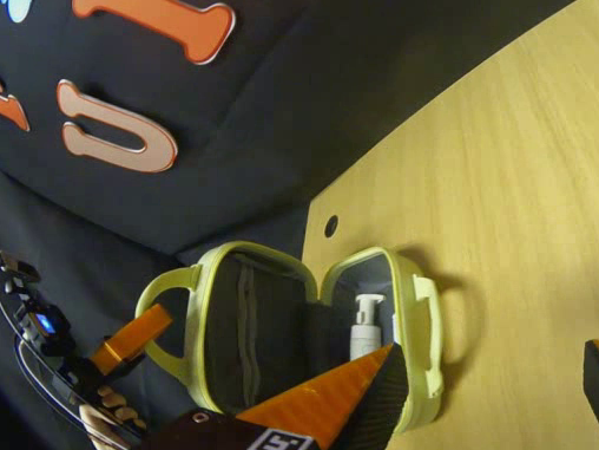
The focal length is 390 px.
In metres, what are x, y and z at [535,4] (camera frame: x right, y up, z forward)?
(0.295, 0.361, 0.369)

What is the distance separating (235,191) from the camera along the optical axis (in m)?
0.817

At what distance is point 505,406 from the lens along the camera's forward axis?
0.320 meters

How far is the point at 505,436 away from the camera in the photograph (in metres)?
0.308

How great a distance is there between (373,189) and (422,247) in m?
0.201

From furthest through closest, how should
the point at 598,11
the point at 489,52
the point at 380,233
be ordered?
the point at 380,233 → the point at 489,52 → the point at 598,11

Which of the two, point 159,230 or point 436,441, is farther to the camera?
point 159,230

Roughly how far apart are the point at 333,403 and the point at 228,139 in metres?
0.623

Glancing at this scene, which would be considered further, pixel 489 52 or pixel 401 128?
pixel 401 128

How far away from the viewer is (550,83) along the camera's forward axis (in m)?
0.374

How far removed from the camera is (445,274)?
0.459 m

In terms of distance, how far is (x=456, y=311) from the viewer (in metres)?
0.422

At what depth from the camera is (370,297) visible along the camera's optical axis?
1.798 feet

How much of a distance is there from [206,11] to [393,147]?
428mm

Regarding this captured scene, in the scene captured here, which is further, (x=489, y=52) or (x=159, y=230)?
(x=159, y=230)

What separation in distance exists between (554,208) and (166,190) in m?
0.742

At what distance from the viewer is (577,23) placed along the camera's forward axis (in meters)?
0.345

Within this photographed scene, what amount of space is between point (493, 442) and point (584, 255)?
262 millimetres

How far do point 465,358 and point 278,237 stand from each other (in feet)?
2.001

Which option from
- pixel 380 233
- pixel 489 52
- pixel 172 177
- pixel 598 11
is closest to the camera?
pixel 598 11

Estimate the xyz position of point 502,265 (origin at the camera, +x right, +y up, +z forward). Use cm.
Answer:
(22.4, -5.6, 37.7)

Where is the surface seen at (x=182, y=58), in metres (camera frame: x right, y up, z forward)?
(-0.207, 0.259, 0.508)

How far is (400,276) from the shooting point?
43.6 centimetres
